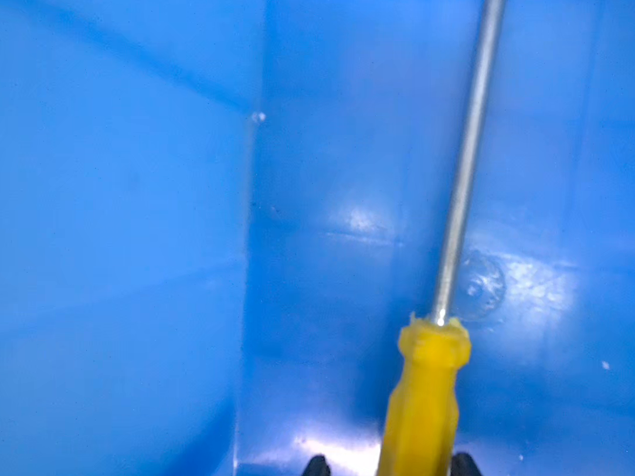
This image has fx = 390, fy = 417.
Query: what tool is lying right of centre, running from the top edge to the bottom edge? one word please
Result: screwdriver
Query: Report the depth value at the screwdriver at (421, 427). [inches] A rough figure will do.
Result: It's roughly 3 inches from the lens.
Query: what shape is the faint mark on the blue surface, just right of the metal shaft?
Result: round, like a small circle
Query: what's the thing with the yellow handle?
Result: it's a screwdriver with a long metal shaft.
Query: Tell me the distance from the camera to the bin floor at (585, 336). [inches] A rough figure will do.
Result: It's roughly 4 inches from the lens.
